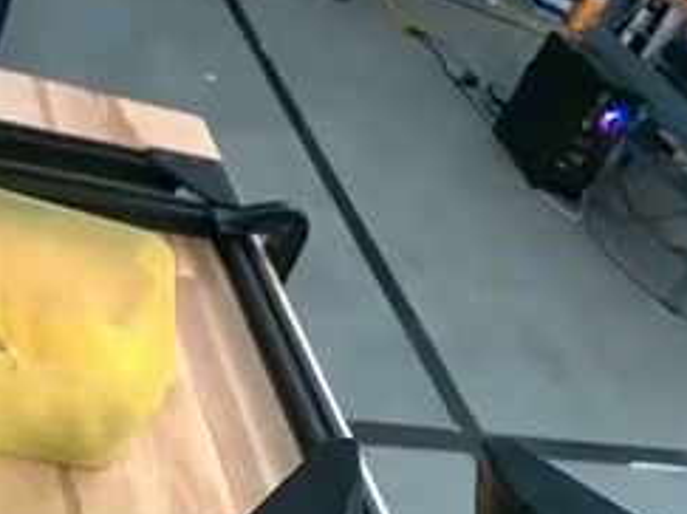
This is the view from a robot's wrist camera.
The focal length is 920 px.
[request] What depth would a depth sensor at the camera report for the surface at (329, 105) in centimeters?
[reply] 339
[request] how far is it the surface at (535, 365) to the surface at (329, 105)
Use centimeters.
[reply] 136
[request] Tell me the distance from the viewpoint to the surface at (383, 213). Use centimeters.
[reply] 285
[request] Along the viewing direction, how far away is the surface at (154, 227) in centimeters?
[reply] 64
[request] Please report the distance between the lens and the surface at (603, 238). Use centimeters.
[reply] 347
[request] Is the camera closer to the surface at (535, 365) than to the surface at (623, 153)?
[reply] Yes
[request] Give an estimate of the distance between the surface at (603, 238) and the surface at (383, 213). Use centimeters.
[reply] 106
[request] The surface at (137, 340) closer than 30 cm to the lens?
[reply] No
